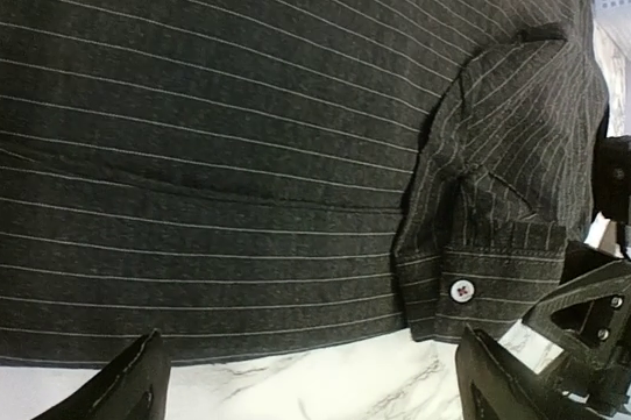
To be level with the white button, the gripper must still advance 77mm.
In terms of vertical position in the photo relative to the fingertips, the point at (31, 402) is further down.
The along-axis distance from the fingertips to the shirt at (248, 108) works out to 83mm.
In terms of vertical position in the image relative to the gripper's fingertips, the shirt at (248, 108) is further up.
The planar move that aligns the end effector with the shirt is 25mm to the left and 40mm up.
